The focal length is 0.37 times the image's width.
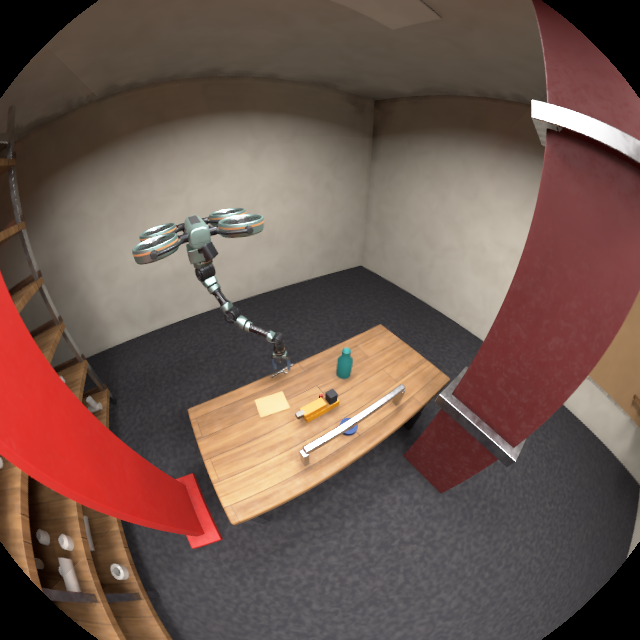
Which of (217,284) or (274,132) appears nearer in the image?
(217,284)

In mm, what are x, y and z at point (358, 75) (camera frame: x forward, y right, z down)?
(1750, 481, -3052)

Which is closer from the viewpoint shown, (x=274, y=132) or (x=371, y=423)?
(x=371, y=423)

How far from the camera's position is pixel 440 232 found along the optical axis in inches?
115.49

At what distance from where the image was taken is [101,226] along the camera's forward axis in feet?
5.77

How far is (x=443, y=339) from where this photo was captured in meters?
2.89

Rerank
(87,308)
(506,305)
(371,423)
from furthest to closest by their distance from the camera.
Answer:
(87,308)
(371,423)
(506,305)

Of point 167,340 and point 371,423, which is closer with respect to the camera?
point 371,423

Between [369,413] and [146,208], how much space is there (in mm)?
3076

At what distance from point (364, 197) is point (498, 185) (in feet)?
7.81

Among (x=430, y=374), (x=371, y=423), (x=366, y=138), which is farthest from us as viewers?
(x=366, y=138)

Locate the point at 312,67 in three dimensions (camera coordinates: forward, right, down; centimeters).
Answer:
(158.5, -8.7, -294.3)

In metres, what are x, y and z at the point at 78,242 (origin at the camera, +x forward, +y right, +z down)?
(1.628, -2.911, -0.934)

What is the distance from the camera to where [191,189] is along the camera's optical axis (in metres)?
2.25

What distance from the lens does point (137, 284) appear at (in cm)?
242.0

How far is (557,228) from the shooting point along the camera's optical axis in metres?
0.46

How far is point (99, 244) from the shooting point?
1841 mm

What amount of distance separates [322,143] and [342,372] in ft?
10.71

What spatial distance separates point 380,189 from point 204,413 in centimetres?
403.5

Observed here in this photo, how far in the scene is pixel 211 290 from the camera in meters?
1.22

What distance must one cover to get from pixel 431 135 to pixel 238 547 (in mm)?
4903

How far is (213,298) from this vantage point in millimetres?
3240

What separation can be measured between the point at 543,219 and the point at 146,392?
3321 millimetres
